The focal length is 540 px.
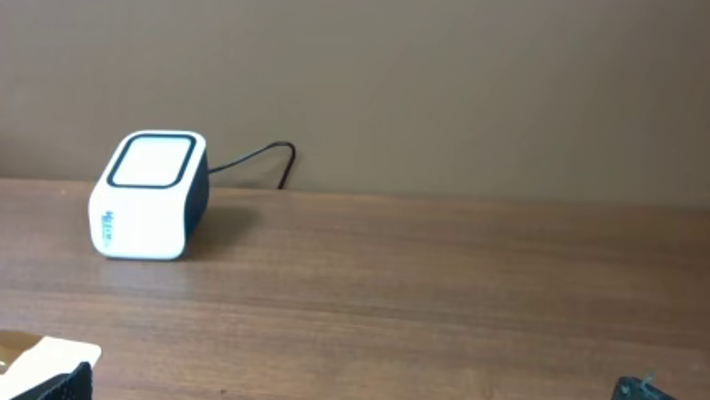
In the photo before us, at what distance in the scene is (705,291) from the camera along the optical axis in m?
0.455

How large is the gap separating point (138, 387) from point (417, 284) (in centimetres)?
23.1

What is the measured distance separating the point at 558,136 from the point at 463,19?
0.165 m

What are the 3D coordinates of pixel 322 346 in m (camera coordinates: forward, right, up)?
(0.387, -0.023, -0.105)

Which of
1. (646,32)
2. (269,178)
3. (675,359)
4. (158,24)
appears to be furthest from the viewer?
(269,178)

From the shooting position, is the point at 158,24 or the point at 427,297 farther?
the point at 158,24

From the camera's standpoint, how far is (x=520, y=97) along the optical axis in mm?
574

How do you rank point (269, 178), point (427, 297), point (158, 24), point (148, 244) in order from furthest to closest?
point (269, 178) → point (158, 24) → point (148, 244) → point (427, 297)

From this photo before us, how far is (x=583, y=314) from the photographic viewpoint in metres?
0.424

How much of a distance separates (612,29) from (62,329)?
0.563 metres

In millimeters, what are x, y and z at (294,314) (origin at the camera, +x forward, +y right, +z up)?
(420, -47, -89)

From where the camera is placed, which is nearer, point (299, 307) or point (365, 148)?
point (299, 307)

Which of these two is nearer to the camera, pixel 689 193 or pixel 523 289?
pixel 523 289

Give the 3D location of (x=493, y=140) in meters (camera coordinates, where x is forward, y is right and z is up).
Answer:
(0.597, 0.153, 0.066)

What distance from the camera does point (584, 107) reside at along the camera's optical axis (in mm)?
572

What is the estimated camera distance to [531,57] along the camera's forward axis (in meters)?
0.555

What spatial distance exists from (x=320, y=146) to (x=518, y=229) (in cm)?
23.5

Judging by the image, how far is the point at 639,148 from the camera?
58.6 centimetres

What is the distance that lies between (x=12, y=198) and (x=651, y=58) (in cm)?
70.9

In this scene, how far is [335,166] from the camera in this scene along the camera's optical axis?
62.7cm

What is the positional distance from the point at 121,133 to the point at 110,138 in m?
0.018

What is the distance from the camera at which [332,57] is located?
574 mm

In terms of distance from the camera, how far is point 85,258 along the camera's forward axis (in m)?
0.492
